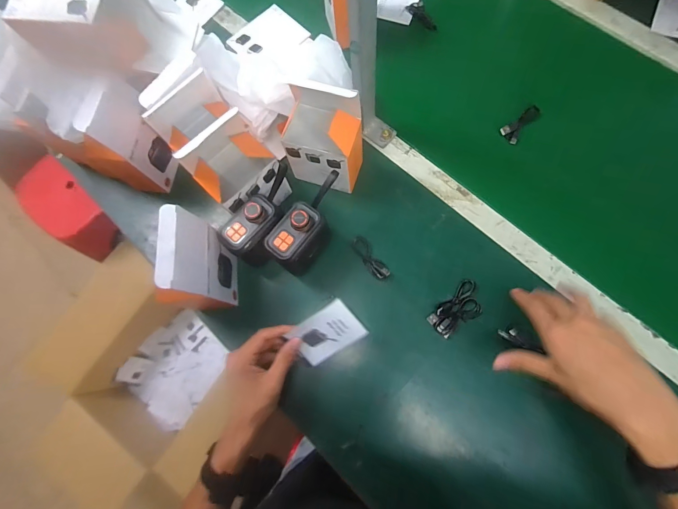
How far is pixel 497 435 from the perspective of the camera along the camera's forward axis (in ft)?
1.459

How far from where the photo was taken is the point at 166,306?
107.6cm

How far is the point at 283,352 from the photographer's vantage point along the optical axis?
436mm

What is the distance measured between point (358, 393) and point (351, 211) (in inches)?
10.69

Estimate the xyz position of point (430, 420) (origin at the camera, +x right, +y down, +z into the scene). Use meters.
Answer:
(0.124, 0.224, 0.457)

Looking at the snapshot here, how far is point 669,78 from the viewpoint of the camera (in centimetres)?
58.9

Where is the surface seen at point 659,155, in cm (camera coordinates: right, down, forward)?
(64.7, -20.0, 68.3)

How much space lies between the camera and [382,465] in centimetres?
45.2

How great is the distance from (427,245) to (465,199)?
0.320 ft

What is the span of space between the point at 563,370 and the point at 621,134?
638mm

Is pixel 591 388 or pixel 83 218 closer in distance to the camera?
pixel 591 388

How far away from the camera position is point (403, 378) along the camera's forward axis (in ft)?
1.570

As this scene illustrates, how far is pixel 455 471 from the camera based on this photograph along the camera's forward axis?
0.438 metres

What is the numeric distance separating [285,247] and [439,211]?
0.252m

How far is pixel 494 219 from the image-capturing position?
0.519 m

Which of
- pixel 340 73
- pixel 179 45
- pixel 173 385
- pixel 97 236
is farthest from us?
pixel 173 385

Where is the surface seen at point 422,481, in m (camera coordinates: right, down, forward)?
(0.109, 0.293, 0.438)

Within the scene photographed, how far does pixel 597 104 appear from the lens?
700 mm

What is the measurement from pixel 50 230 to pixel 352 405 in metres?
0.898

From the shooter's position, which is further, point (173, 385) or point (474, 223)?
point (173, 385)

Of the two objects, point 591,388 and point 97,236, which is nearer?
point 591,388

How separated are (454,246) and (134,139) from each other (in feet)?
1.580

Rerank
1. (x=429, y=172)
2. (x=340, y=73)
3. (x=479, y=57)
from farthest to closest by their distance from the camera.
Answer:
(x=479, y=57) → (x=429, y=172) → (x=340, y=73)
